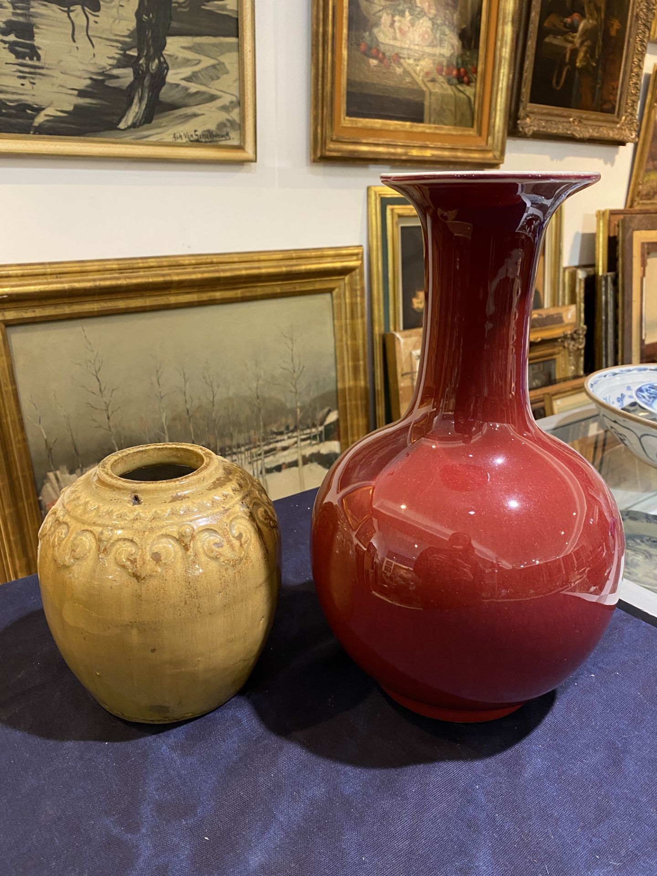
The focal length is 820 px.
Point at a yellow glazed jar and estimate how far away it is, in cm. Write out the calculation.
Position in the image: (159, 578)
Edges: (152, 720), (170, 444)
Apparent size = √((170 − 152)² + (720 − 444)²) = 277 px
Real size ≈ 19.9 cm
Depth = focal length × real size ÷ apparent size = 820 × 19.9 ÷ 277 = 58.9 cm
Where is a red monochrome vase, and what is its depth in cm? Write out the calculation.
Position in the image: (469, 482)
Edges: (460, 719), (486, 172)
Apparent size = √((486 − 460)² + (719 − 172)²) = 548 px
Real size ≈ 38.2 cm
Depth = focal length × real size ÷ apparent size = 820 × 38.2 ÷ 548 = 57.2 cm
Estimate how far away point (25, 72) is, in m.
0.83
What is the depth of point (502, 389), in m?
0.59
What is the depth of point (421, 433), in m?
0.60
